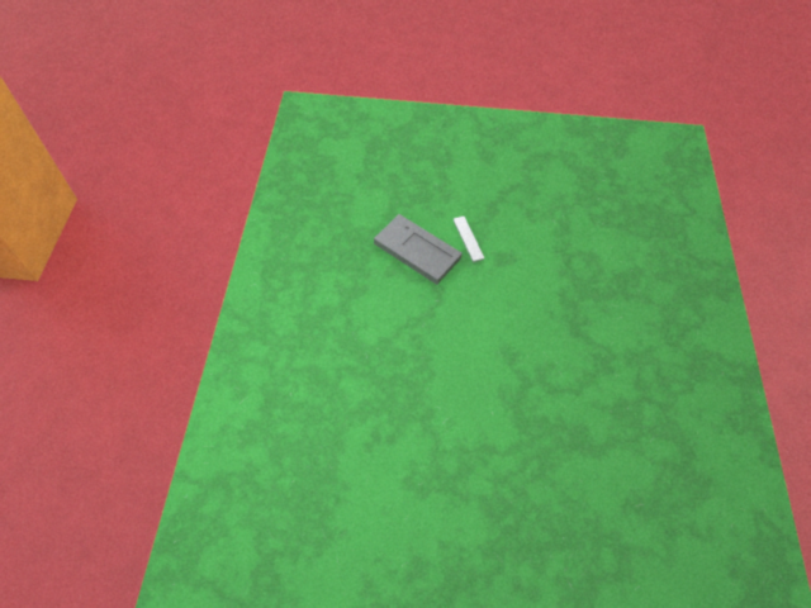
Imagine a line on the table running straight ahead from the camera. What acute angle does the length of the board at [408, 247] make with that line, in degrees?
approx. 54°

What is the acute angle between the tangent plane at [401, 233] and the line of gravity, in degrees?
approx. 88°

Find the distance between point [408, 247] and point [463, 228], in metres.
approx. 0.109 m

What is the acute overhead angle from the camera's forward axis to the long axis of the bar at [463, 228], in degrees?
approx. 21°

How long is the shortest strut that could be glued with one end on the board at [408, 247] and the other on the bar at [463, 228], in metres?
approx. 0.016 m

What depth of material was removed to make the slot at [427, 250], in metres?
approx. 0.004 m

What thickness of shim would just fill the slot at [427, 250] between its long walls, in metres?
approx. 0.036 m

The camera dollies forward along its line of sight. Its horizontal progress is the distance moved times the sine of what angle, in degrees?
approx. 32°

